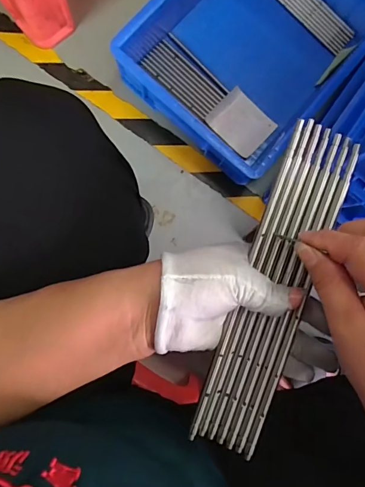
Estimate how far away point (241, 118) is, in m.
0.686
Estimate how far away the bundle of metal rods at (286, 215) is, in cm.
29.0
